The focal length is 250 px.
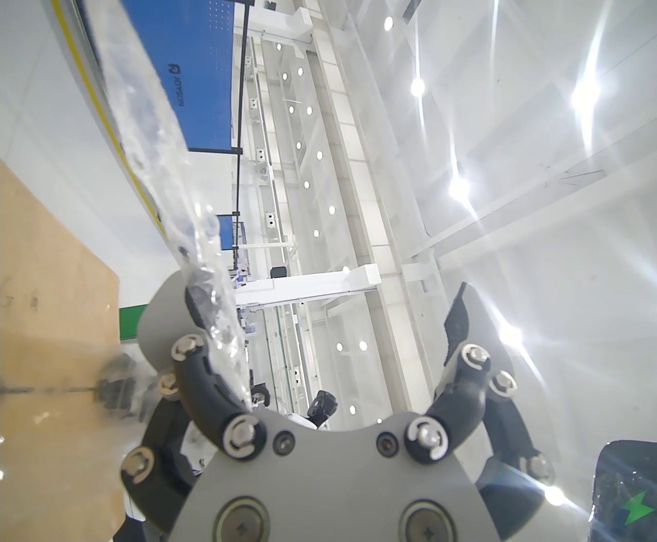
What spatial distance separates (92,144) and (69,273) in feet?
8.244

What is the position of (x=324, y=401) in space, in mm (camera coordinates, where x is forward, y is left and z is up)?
(1859, 83, -1005)

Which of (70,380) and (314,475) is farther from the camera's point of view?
(70,380)

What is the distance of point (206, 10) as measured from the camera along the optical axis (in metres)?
1.487

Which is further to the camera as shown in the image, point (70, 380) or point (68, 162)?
point (68, 162)

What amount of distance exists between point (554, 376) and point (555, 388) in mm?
216

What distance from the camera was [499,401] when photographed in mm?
73

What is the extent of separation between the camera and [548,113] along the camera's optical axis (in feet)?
11.682

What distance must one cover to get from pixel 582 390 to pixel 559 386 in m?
0.328

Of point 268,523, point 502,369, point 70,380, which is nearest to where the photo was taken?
point 268,523

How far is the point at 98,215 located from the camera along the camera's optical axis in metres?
1.831

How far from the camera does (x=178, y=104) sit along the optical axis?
205.9 cm

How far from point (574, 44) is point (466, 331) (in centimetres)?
571.5

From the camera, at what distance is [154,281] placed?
3087 mm

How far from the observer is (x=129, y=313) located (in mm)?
1618

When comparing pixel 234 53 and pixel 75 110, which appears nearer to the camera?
pixel 75 110

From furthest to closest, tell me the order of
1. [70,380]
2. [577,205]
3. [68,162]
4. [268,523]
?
1. [577,205]
2. [68,162]
3. [70,380]
4. [268,523]

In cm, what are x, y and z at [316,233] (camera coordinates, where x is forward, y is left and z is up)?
(786.2, 58.4, 119.5)

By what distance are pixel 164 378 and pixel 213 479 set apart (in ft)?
0.117

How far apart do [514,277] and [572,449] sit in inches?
120.30

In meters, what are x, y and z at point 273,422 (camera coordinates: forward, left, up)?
(0.064, 0.017, -0.041)

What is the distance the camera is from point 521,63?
372.0 centimetres

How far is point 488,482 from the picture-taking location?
0.211ft
